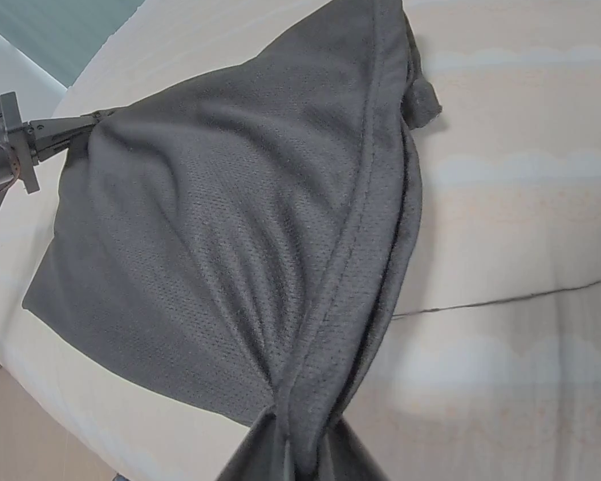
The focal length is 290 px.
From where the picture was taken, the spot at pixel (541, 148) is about 10.2 centimeters away.
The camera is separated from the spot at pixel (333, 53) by 13.4 centimeters.
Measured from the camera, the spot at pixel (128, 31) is 69.1 centimeters away.
